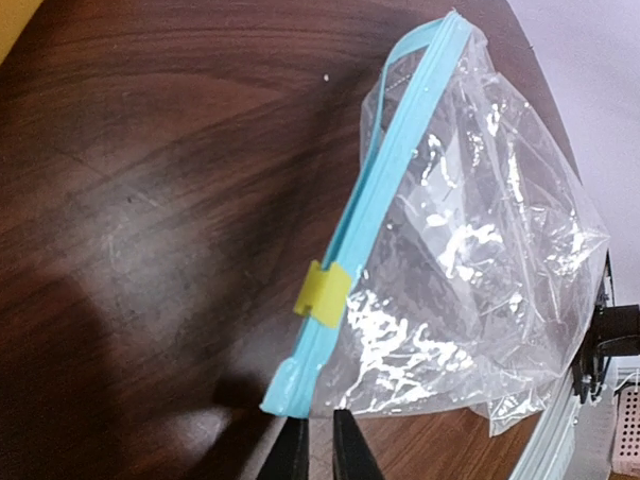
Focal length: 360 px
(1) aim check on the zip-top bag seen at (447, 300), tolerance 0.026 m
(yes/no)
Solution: No.
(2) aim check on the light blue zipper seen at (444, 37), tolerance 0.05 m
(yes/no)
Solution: No.
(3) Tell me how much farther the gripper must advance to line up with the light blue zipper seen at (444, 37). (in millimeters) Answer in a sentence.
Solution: The approach depth from the fingertips to the light blue zipper seen at (444, 37) is about 81 mm.
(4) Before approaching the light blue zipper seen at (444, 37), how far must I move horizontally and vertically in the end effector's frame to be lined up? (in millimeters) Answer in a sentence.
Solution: The in-plane displacement from the gripper axis to the light blue zipper seen at (444, 37) amounts to 48 mm to the right and 110 mm up.
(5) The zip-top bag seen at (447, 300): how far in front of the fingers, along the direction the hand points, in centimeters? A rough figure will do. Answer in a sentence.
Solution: The axial distance from the jaws to the zip-top bag seen at (447, 300) is 6 cm.
